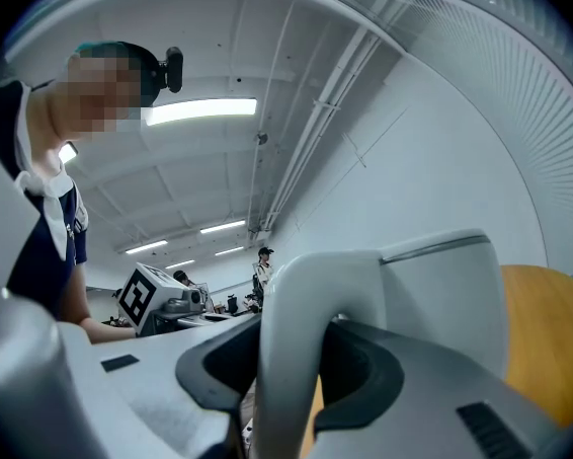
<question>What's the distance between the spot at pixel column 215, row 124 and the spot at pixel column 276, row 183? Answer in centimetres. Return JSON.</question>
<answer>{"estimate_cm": 201}</answer>
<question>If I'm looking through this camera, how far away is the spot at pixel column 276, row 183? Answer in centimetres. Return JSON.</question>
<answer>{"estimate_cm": 385}</answer>
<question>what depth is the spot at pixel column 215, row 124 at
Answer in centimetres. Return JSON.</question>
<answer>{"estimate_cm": 223}</answer>
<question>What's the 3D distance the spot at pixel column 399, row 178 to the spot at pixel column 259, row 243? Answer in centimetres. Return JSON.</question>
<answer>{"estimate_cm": 524}</answer>
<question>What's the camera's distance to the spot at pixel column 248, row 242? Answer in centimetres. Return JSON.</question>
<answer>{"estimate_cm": 575}</answer>
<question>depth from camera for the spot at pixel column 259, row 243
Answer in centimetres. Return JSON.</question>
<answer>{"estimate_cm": 599}</answer>
